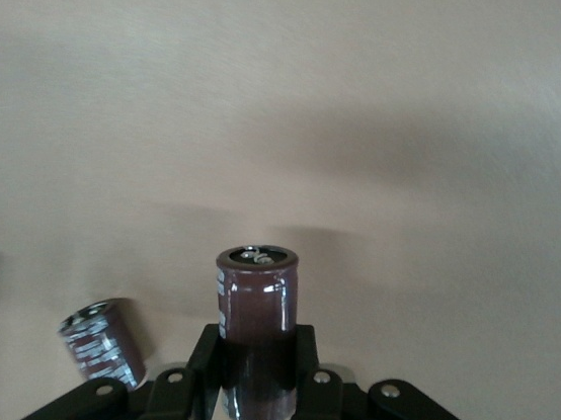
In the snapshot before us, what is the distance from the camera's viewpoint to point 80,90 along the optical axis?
7.55 inches

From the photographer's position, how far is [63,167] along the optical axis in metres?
0.20

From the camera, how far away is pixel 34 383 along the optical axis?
0.24 m

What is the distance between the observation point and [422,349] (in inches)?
8.27

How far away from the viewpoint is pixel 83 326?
0.649 feet

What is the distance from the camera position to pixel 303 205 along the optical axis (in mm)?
196

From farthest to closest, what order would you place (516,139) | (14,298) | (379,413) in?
(14,298)
(516,139)
(379,413)

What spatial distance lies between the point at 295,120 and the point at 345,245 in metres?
0.07

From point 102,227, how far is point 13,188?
52mm

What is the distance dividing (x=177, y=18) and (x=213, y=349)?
144mm

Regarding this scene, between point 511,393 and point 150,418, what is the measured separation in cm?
20.5

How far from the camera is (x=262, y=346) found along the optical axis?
134 mm

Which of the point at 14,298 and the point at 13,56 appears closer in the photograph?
the point at 13,56

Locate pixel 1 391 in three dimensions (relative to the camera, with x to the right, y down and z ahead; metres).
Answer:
(-0.177, 0.115, 0.247)

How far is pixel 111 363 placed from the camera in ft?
0.66

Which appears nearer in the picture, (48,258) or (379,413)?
(379,413)

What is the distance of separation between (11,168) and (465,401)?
277 millimetres

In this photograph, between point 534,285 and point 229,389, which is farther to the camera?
point 534,285

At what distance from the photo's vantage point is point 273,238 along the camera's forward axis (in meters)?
0.20

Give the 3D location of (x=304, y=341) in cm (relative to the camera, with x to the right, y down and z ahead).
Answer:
(0.9, 4.9, 14.5)

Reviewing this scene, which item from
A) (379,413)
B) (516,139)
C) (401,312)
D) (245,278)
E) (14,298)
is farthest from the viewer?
(14,298)

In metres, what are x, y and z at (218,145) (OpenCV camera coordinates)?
(-0.030, -0.032, 0.192)

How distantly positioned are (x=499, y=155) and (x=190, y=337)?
0.611 ft
